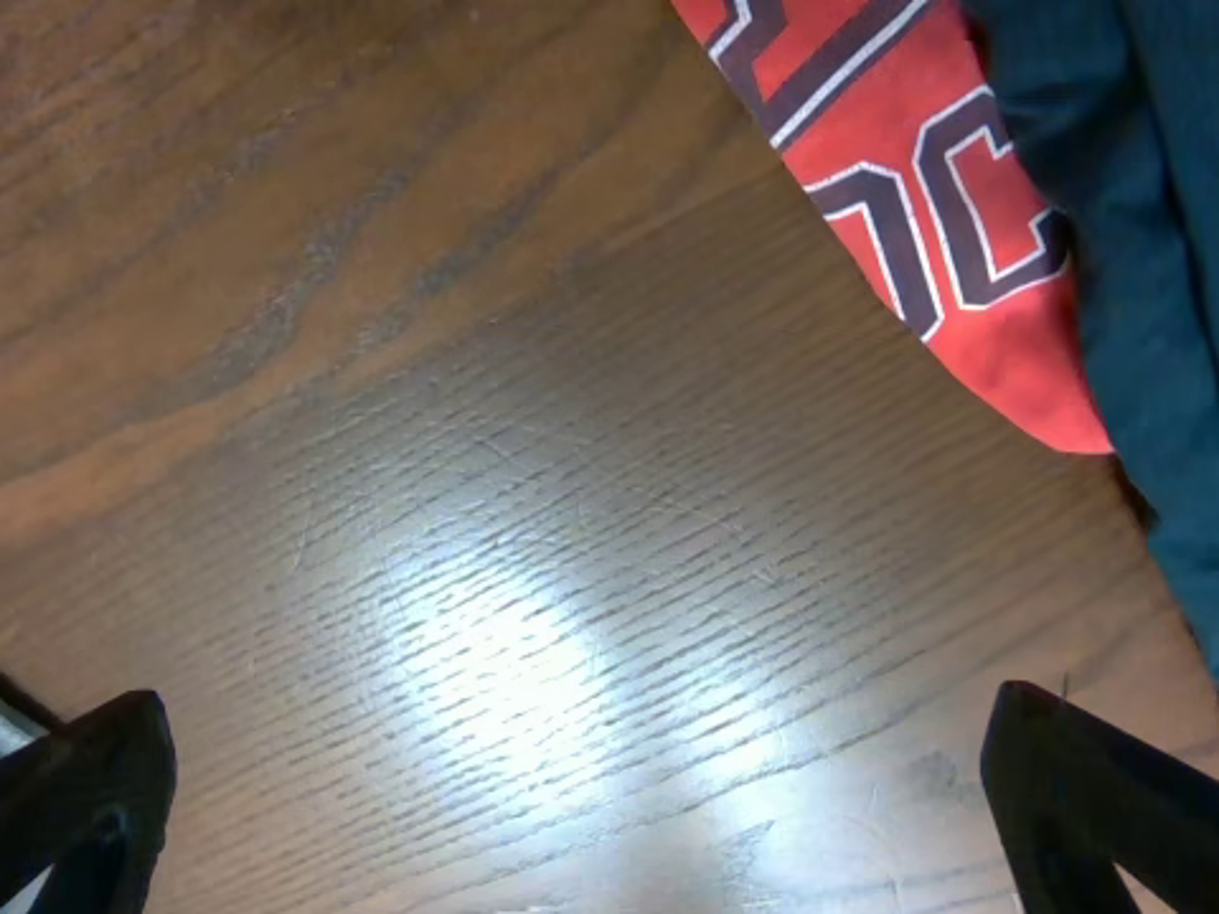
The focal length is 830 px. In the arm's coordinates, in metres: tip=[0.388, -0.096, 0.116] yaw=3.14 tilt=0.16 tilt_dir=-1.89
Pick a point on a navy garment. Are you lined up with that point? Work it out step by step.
Navy garment: pixel (1197, 112)
Going straight down, the gripper lands at: (550, 453)
Offset right in the image ≈ 0.123 m
Offset up in the image ≈ 0.080 m
Image right, in the arm's axes = (cos(yaw), sin(yaw)) = (cos(3.14), sin(3.14)) = (-1.000, 0.002)
Image up, in the arm's axes = (-sin(yaw), cos(yaw)) = (-0.002, -1.000)
Move = offset right × image right + offset up × image up = 0.123 × (-1.000, 0.002) + 0.080 × (-0.002, -1.000) = (-0.123, -0.080) m
Goal = tip + move = (0.388, -0.096) + (-0.123, -0.080) = (0.265, -0.176) m
Distance to move = √((-0.123)² + (-0.080)²) = 0.147 m
Lined up (within 0.02 m)? 0.147 ≥ 0.02, so no
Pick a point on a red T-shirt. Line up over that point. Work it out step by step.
Red T-shirt: pixel (852, 72)
Going straight down, the gripper lands at: (550, 453)
Offset right in the image ≈ 0.066 m
Offset up in the image ≈ 0.091 m
Image right, in the arm's axes = (cos(yaw), sin(yaw)) = (cos(3.14), sin(3.14)) = (-1.000, 0.002)
Image up, in the arm's axes = (-sin(yaw), cos(yaw)) = (-0.002, -1.000)
Move = offset right × image right + offset up × image up = 0.066 × (-1.000, 0.002) + 0.091 × (-0.002, -1.000) = (-0.066, -0.091) m
Goal = tip + move = (0.388, -0.096) + (-0.066, -0.091) = (0.322, -0.187) m
Distance to move = √((-0.066)² + (-0.091)²) = 0.112 m
Lined up before the move (within 0.02 m)? 0.112 ≥ 0.02, so no
